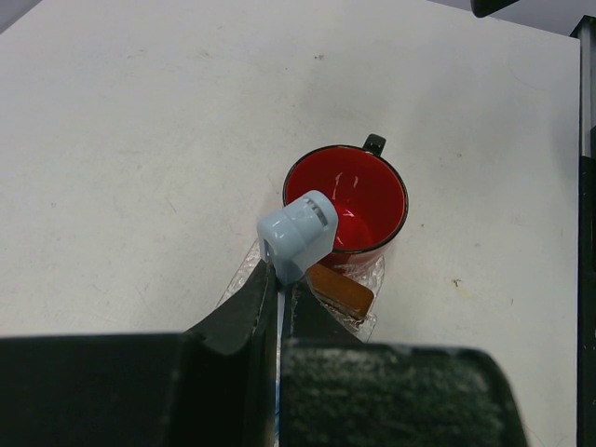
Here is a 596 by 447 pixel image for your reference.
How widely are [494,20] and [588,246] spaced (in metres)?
0.350

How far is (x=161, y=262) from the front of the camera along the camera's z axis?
1.060ft

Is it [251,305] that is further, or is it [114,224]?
[114,224]

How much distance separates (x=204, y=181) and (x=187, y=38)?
8.82 inches

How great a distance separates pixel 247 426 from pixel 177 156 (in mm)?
350

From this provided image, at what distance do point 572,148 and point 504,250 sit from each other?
0.169 metres

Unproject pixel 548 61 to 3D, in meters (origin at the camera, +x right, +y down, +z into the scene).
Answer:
(0.331, -0.217, 0.473)

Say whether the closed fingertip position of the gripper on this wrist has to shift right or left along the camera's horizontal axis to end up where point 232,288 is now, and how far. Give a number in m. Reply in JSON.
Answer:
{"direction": "left", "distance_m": 0.050}

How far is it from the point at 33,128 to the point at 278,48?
11.62 inches

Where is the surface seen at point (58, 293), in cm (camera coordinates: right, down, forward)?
(-20.1, 5.6, 30.6)

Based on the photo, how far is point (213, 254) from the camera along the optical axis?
328 mm

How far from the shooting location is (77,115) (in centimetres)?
39.8

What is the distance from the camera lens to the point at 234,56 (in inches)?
17.76

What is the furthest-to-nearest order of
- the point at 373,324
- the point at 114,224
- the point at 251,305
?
the point at 114,224 > the point at 373,324 > the point at 251,305

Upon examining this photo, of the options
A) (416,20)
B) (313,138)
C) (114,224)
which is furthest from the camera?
(416,20)

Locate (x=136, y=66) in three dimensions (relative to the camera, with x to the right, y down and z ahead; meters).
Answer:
(-0.192, -0.194, 0.436)

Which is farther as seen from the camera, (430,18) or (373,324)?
(430,18)

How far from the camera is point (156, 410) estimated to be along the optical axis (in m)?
0.030

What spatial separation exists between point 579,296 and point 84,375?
1.328ft

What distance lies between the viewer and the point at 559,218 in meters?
0.361

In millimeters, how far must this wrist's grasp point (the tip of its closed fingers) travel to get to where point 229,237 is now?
195

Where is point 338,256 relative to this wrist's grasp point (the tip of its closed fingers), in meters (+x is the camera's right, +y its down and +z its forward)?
(0.033, 0.002, 0.091)

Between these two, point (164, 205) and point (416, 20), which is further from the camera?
point (416, 20)

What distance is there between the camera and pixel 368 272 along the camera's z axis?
32.2cm

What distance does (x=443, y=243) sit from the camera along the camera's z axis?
34.3 centimetres

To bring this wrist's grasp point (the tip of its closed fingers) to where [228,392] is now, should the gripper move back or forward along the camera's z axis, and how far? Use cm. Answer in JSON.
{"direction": "back", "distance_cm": 10.0}

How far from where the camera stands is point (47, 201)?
0.346 meters
